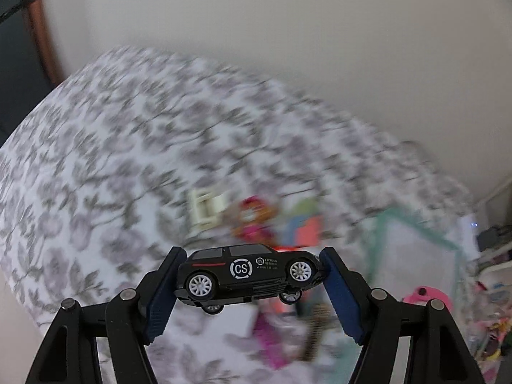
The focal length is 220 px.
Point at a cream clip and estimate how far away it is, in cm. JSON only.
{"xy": [205, 210], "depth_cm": 28.1}
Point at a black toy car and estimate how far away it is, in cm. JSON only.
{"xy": [248, 271], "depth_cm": 8.9}
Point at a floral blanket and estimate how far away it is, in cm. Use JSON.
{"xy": [107, 160], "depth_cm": 32.3}
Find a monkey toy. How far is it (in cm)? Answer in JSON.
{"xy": [252, 218], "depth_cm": 27.5}
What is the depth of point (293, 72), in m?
0.47
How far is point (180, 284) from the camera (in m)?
0.09
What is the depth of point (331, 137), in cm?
40.7
